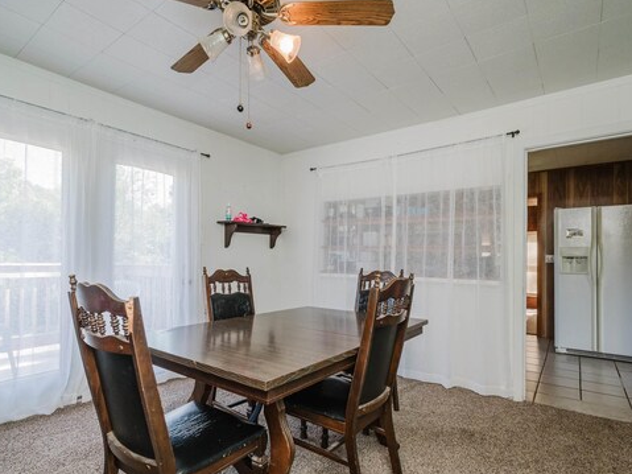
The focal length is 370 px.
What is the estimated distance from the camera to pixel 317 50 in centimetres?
235

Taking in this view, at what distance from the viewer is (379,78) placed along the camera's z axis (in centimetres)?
272

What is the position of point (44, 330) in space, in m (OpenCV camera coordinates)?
(-1.90, 0.66, 2.47)

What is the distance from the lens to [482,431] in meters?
2.41

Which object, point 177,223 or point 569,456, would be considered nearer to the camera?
point 569,456

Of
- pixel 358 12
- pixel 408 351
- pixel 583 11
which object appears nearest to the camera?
pixel 358 12

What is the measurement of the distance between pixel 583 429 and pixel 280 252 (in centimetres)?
322

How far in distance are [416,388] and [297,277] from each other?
1829 millimetres

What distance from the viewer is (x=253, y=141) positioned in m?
4.16

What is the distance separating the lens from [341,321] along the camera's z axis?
2400 millimetres

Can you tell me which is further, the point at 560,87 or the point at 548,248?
the point at 548,248

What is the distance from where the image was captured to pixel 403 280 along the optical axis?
5.63 ft

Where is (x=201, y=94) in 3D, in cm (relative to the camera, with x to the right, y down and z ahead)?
(-92, -113, 293)

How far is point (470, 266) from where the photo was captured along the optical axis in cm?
327

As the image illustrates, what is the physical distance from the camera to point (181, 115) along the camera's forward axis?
3.37 metres

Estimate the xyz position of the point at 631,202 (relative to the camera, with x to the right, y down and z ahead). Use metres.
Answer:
(3.89, -0.41, 4.73)

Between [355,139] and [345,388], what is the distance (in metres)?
2.84

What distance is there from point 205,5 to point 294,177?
9.89ft

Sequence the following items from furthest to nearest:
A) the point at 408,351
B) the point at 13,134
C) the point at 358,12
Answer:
the point at 408,351 → the point at 13,134 → the point at 358,12

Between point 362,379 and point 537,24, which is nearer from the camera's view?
point 362,379

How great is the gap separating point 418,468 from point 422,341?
5.25ft

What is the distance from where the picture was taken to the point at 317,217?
4.21m

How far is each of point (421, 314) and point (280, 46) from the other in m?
2.69
